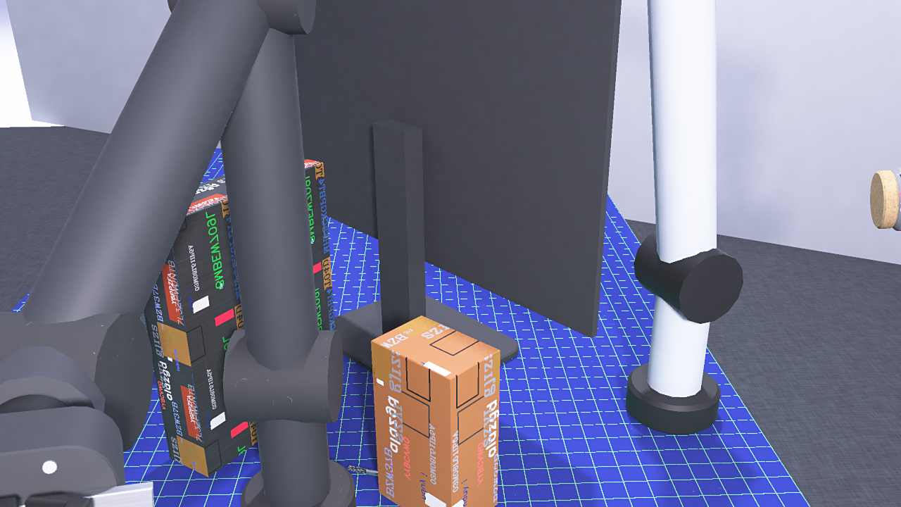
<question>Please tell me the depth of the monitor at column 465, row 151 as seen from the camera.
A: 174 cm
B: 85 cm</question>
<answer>B: 85 cm</answer>
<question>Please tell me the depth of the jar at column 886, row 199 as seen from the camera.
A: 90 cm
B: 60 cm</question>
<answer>A: 90 cm</answer>
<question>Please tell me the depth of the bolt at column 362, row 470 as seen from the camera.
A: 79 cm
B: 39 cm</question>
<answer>A: 79 cm</answer>
